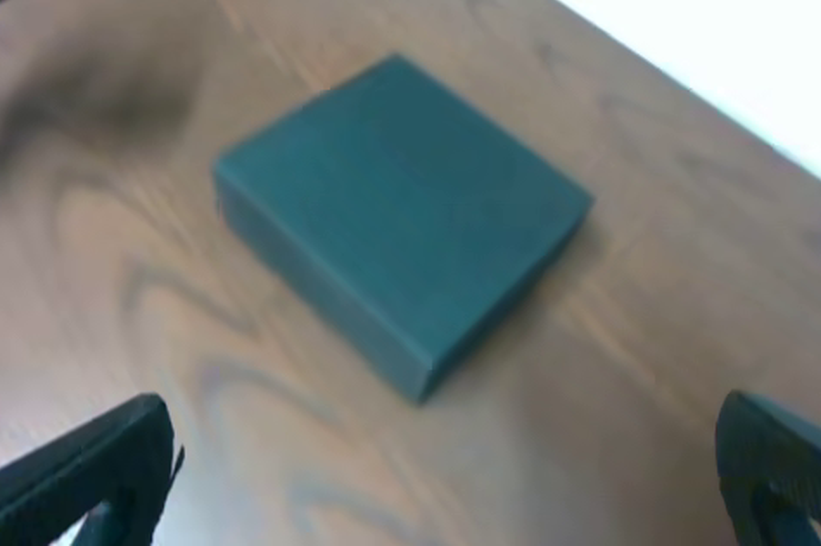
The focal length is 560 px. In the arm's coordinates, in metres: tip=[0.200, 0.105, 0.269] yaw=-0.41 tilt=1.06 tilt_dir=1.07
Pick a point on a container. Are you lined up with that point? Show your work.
Container: pixel (408, 218)
Spot straight below the gripper: below the image
Error right in the image ≈ 0.010 m
Error up in the image ≈ 0.194 m
Image right, in the arm's axes = (cos(yaw), sin(yaw)) = (cos(-0.41), sin(-0.41)) = (0.917, -0.399)
Image up, in the arm's axes = (-sin(yaw), cos(yaw)) = (0.399, 0.917)
Move = error right × image right + error up × image up = 0.010 × (0.917, -0.399) + 0.194 × (0.399, 0.917) = (0.087, 0.174) m
Goal = tip + move = (0.200, 0.105) + (0.087, 0.174) = (0.287, 0.279) m
Length of the move = √(0.087² + 0.174²) = 0.195 m
Lined up (within 0.02 m)? 0.195 ≥ 0.02, so no
